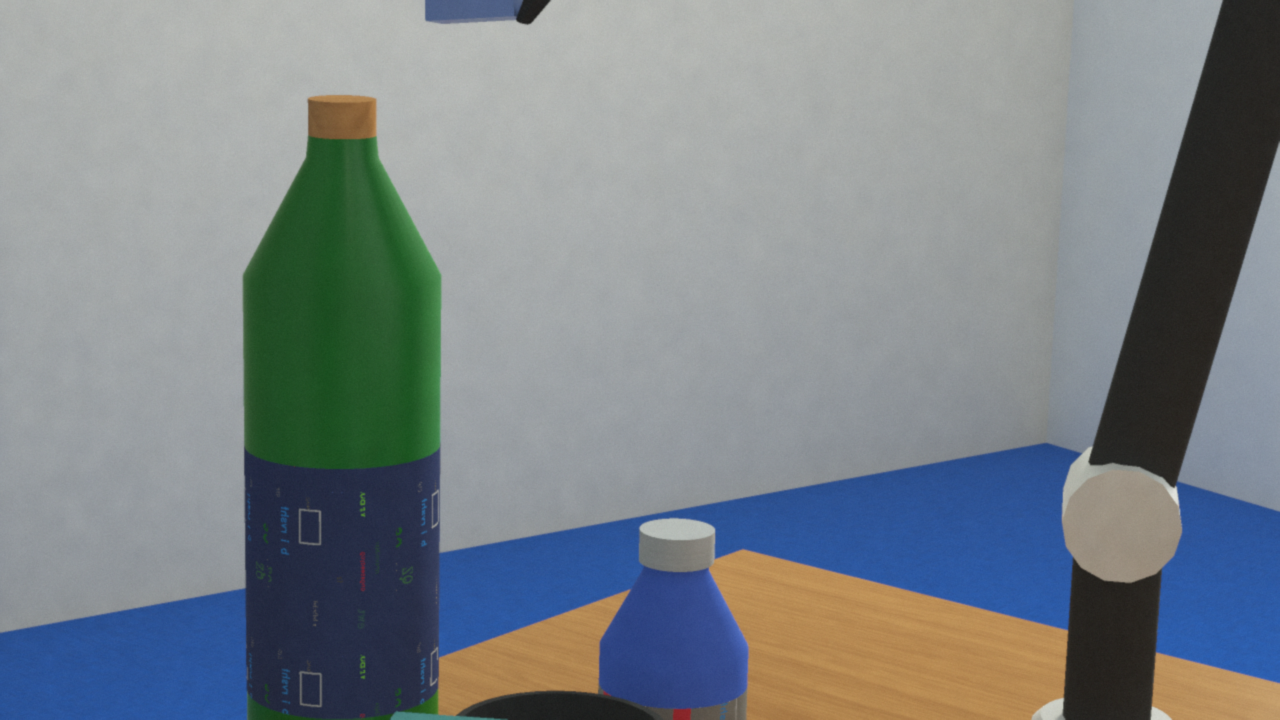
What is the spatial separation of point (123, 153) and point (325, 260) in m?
3.05

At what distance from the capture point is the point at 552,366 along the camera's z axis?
4598 mm

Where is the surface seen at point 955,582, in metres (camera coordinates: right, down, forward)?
(0.575, 0.405, 4.424)

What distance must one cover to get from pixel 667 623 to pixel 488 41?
3.50 meters

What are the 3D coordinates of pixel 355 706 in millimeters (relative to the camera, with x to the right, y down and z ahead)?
(-126, 154, 1079)

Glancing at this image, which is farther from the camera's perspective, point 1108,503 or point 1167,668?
point 1167,668

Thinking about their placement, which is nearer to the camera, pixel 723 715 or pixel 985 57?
pixel 723 715

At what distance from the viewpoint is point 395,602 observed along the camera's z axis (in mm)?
1077

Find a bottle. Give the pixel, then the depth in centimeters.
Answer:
[342, 440], 105.2 centimeters

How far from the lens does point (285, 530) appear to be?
1.06 m

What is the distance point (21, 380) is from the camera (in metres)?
3.96

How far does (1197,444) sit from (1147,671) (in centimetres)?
411.5

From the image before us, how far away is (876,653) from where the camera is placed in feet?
4.28

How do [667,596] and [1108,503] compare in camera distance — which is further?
[1108,503]

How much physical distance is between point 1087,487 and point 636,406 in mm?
3675

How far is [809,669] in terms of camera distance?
1.28 metres

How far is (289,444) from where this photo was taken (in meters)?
1.06

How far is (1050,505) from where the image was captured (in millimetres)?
4949
